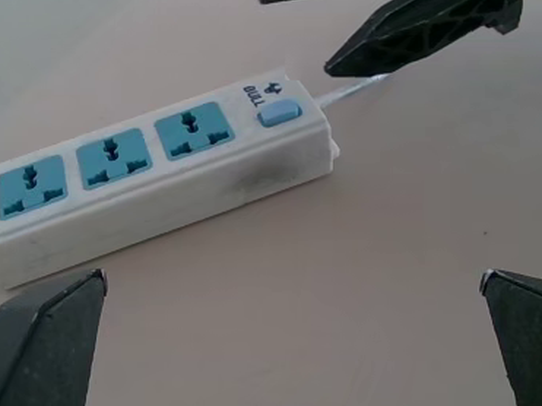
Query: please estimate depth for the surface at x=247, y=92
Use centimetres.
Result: ~29.7 centimetres
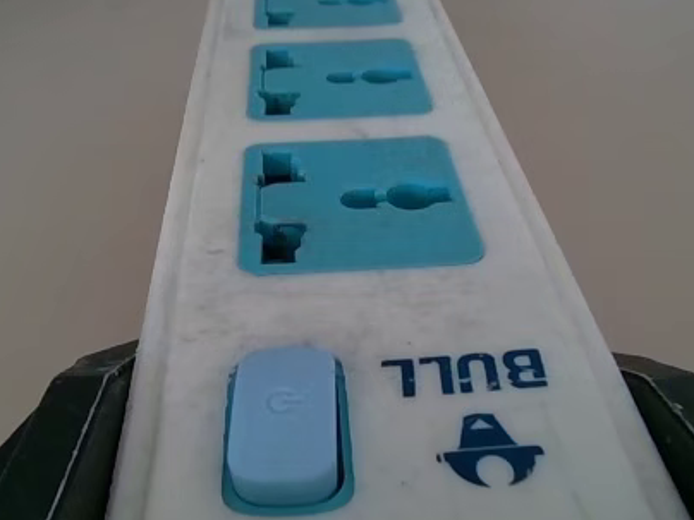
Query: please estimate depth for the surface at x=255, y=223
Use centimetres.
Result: ~9.7 centimetres
